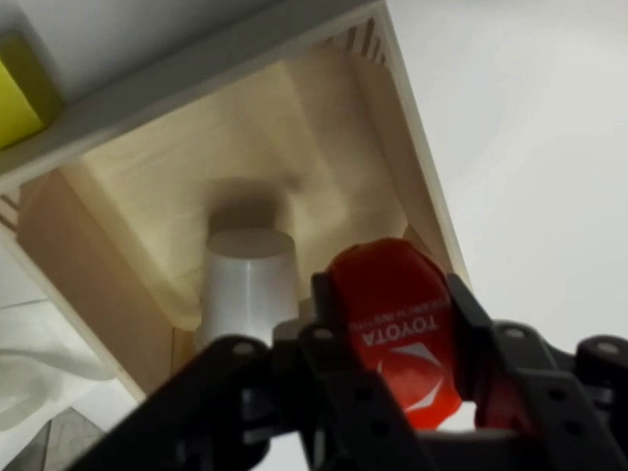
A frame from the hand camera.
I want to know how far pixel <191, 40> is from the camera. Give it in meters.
0.197 meters

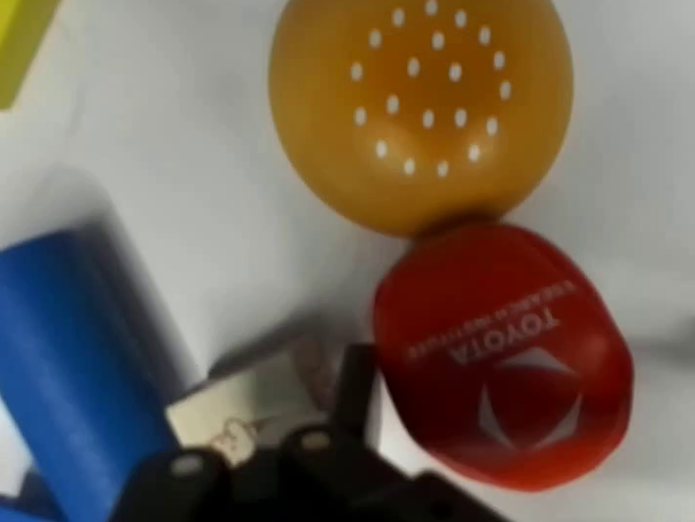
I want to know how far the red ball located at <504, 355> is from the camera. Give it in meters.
0.140 meters

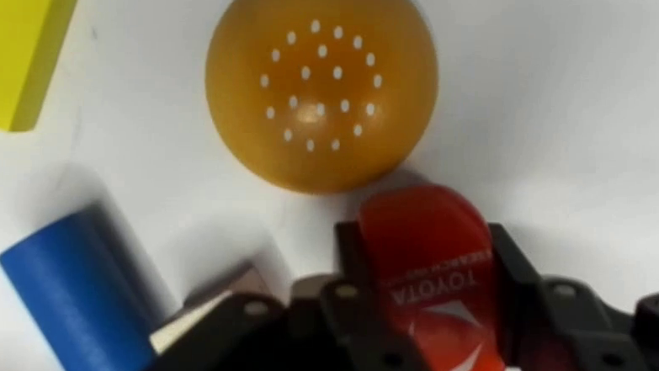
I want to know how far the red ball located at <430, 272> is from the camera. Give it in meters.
0.149 meters

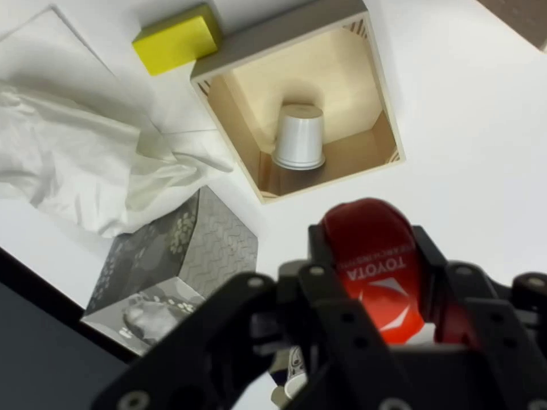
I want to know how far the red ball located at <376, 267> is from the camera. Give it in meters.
0.138 meters

